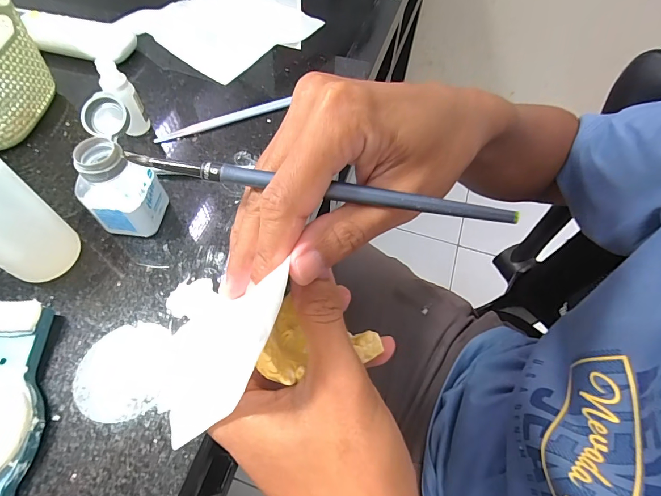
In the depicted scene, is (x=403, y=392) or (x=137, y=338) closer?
(x=137, y=338)

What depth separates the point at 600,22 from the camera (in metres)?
1.031

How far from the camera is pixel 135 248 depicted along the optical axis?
0.269 meters

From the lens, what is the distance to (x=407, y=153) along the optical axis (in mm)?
152

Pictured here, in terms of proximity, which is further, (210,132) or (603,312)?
(210,132)

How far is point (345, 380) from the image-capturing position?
13.9 cm

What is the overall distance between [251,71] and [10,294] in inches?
11.47

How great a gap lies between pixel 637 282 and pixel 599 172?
0.309 ft

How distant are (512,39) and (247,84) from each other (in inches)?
40.04

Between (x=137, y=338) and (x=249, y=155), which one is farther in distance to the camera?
(x=249, y=155)

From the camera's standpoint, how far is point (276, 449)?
0.138 meters

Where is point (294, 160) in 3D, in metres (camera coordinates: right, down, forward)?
(-0.014, -0.033, 0.138)

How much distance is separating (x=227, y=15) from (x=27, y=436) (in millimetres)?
524

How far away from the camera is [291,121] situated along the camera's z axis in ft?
0.521

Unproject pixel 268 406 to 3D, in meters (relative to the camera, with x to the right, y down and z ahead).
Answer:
(-0.025, 0.064, 0.148)

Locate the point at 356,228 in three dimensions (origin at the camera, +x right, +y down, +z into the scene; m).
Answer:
(0.010, -0.008, 0.149)

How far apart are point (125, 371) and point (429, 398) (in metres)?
0.352

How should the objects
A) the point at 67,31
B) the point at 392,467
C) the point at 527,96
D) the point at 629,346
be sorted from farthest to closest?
the point at 527,96, the point at 67,31, the point at 629,346, the point at 392,467

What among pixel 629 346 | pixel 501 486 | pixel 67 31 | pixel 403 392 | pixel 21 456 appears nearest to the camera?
pixel 21 456

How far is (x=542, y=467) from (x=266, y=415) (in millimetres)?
222

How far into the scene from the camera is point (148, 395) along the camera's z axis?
0.217m

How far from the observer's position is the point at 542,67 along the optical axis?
3.673 ft

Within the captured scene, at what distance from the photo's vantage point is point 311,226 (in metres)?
0.149
